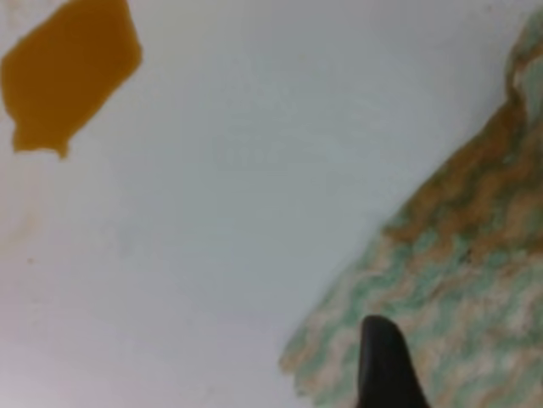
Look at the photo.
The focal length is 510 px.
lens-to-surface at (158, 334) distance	23.7 cm
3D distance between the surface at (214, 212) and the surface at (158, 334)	6.1 cm
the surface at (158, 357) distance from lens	23.6 cm
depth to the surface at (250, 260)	23.4 cm
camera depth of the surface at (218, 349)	23.1 cm
